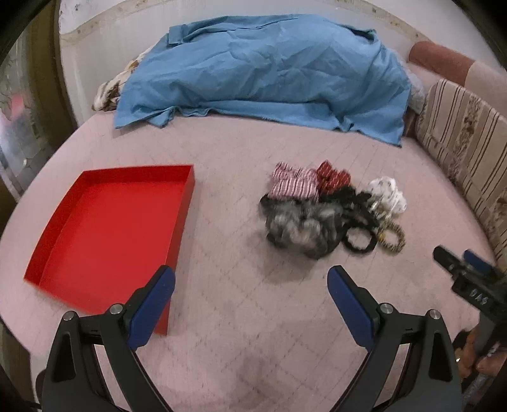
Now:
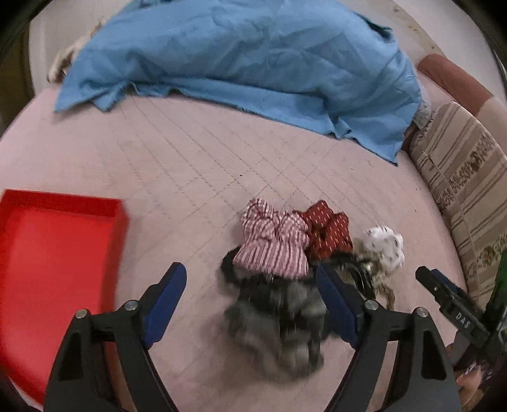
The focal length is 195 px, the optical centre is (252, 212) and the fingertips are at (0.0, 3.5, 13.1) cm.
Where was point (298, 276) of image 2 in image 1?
[310, 195]
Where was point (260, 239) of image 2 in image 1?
[283, 180]
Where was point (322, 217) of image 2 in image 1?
[328, 170]
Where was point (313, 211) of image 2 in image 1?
[321, 168]
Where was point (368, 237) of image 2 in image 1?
[367, 186]
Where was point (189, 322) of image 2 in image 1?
[238, 235]
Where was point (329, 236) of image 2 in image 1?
[333, 178]
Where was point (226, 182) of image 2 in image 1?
[260, 160]
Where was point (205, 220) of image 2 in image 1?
[247, 179]
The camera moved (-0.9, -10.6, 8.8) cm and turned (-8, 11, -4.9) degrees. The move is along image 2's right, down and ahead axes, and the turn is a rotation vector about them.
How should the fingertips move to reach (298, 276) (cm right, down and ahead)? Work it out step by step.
In image 1: (310, 195)
Lens distortion: small
Corrected for the turn = (310, 195) rotated by (8, -11, 4.9) degrees = (274, 172)
Parallax in y = 172 - 276 = -104 px
Pixels from centre = 172 - 212 = -40 px
Depth = (focal length * move down - pixels from centre * move ahead) / parallax = (195 * (-10.6) - (-40) * 8.8) / (-104) = (-2067 - (-352)) / (-104) = -1715 / (-104) = 16.5 cm
Right of the camera ~ 4.2 cm
Down from the camera ~ 5.8 cm
Offset = (right, down, depth) - fingertips = (4.2, 5.8, 16.5) - (0.0, 3.5, 13.1) = (4.2, 2.3, 3.4) cm
Is that point where the fingertips would close? no
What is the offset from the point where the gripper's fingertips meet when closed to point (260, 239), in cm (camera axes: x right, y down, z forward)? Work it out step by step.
In image 1: (283, 180)
Lens distortion: small
Corrected for the turn = (283, 180) rotated by (8, -11, 4.9) degrees = (250, 153)
Parallax in y = 153 - 239 = -86 px
Pixels from centre = 153 - 212 = -59 px
Depth = (focal length * move down - pixels from centre * move ahead) / parallax = (195 * (-10.6) - (-59) * 8.8) / (-86) = (-2067 - (-519.2)) / (-86) = -1547.8 / (-86) = 18.0 cm
Right of the camera = (x - centre x) * depth / focal length = (260 - 252) * 18.0 / 195 = 0.7 cm
Down from the camera = (y - centre y) * depth / focal length = (239 - 212) * 18.0 / 195 = 2.5 cm
Offset = (right, down, depth) - fingertips = (0.7, 2.5, 18.0) - (0.0, 3.5, 13.1) = (0.7, -1.0, 4.9) cm
Is that point where the fingertips would close? no
